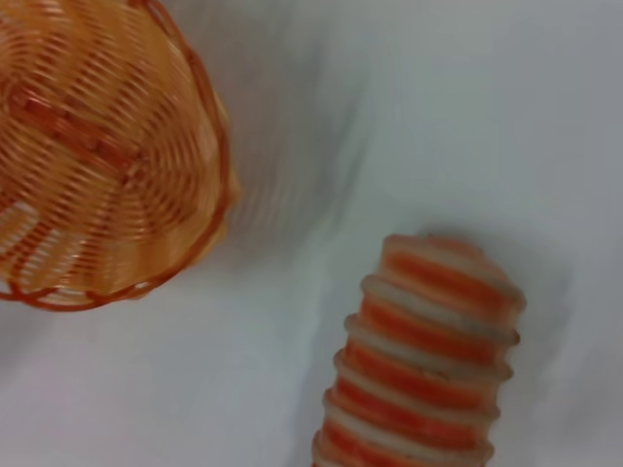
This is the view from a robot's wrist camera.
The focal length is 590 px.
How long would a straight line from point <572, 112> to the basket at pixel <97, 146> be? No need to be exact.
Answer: ~20 cm.
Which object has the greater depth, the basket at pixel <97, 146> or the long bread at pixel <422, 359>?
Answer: The basket.
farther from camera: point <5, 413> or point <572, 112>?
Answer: Point <5, 413>.
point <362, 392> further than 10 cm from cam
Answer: Yes.
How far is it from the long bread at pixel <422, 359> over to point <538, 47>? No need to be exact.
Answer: ~13 cm.
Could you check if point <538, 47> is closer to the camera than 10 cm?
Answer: No.
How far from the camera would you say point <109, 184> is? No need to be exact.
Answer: ~27 cm.
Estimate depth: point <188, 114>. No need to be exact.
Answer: ~25 cm.
